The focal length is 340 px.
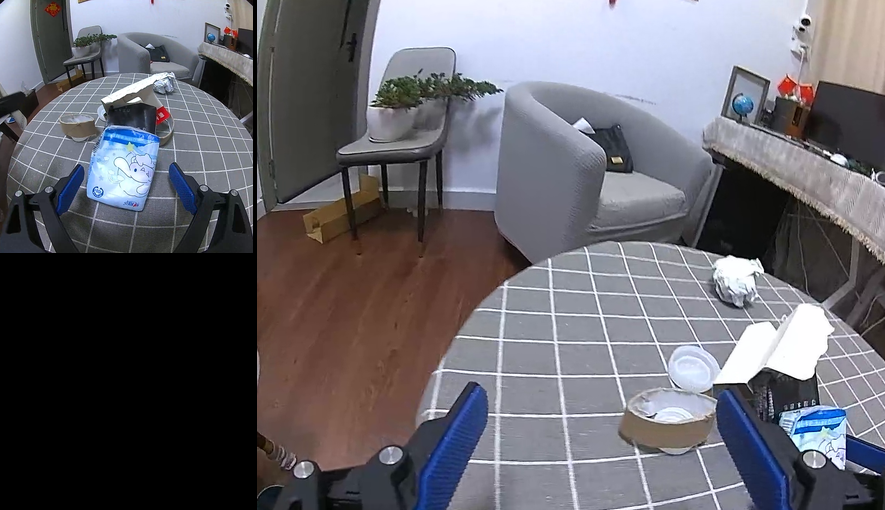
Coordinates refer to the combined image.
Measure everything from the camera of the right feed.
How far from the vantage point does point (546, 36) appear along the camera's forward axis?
1.30m

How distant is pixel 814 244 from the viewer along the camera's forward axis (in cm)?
131.3

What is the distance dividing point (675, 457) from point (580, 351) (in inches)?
4.08

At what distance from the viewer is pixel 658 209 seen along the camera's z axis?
115.5cm

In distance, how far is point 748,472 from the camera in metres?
0.07

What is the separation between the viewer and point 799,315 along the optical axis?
0.19 m

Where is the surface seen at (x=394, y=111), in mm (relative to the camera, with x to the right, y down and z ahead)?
(-672, -559, 1063)

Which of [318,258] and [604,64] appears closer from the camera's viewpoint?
[318,258]

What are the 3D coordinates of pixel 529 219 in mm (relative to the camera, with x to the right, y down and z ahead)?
(-134, -118, 1069)

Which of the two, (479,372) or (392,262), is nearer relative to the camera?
(479,372)

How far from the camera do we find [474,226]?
153.5 cm

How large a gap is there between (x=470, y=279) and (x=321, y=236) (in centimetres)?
82.2

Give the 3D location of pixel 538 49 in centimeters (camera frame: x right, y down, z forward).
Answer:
(-16.4, -95.3, 132.5)

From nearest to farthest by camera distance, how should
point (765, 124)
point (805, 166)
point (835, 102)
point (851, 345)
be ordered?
point (851, 345) < point (805, 166) < point (835, 102) < point (765, 124)

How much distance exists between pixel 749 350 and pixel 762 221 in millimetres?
1612

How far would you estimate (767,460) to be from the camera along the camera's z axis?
62mm

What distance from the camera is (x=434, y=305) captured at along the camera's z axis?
40.28 inches

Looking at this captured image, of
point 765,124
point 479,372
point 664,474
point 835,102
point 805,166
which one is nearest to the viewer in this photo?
point 664,474

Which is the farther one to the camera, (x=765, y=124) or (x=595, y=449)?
(x=765, y=124)

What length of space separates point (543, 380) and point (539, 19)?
5.149 ft

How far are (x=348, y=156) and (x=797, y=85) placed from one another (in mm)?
2149

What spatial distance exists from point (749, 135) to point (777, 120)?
0.38m

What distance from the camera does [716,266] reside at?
332mm
